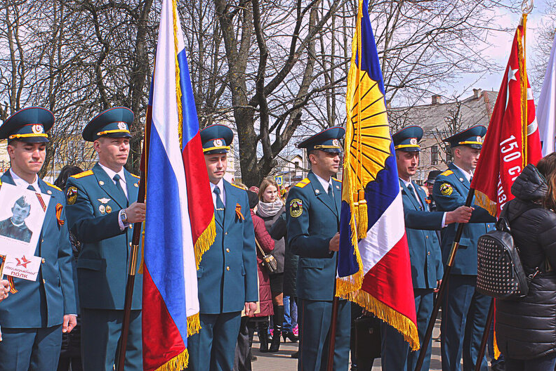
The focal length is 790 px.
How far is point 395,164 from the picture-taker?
5.92 meters

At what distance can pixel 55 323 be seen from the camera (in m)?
4.67

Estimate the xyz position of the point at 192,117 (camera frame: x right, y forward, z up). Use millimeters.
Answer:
(-571, 5309, 453)

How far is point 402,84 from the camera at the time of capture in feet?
48.3

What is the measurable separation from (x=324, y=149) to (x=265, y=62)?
21.7ft

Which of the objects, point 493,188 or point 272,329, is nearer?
point 493,188

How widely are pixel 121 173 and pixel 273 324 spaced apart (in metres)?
5.33

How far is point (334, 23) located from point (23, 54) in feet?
23.2

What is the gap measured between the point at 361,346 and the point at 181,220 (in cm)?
280

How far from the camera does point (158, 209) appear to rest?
4918mm

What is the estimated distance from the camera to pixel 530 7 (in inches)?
255

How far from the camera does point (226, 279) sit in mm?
5531

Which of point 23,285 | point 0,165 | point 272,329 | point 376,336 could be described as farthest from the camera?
point 0,165

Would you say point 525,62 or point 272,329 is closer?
point 525,62

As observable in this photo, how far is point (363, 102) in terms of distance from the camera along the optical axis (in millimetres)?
6054

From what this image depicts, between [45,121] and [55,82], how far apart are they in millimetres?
7998

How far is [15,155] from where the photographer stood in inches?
188

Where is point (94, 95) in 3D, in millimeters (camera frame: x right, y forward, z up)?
(-2877, 12412, 1412)

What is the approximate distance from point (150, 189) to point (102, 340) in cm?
104

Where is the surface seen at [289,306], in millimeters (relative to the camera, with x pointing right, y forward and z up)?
(160, 10870, -1671)

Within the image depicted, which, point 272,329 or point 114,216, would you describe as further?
point 272,329

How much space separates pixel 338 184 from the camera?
249 inches

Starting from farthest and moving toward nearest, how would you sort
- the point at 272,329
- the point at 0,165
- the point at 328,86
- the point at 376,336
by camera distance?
the point at 0,165, the point at 328,86, the point at 272,329, the point at 376,336
